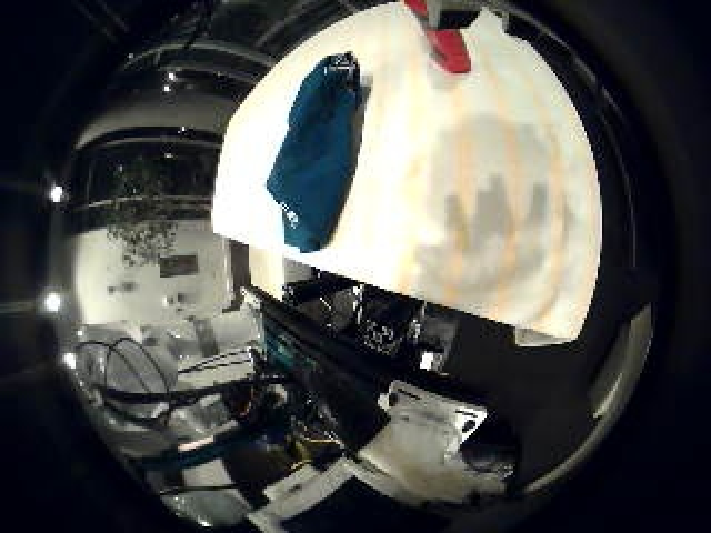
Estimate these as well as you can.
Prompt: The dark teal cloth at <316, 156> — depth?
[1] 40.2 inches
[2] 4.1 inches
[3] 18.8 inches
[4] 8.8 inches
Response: 4

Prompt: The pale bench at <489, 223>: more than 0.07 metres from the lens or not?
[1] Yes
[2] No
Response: 1

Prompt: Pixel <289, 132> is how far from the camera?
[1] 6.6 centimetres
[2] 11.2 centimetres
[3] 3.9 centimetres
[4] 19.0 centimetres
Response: 4

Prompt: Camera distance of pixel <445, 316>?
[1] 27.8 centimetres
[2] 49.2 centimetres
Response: 2

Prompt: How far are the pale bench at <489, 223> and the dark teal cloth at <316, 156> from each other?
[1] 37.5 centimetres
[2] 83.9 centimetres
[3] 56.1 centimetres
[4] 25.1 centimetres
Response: 4

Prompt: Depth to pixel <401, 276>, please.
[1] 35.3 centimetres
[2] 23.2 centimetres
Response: 2

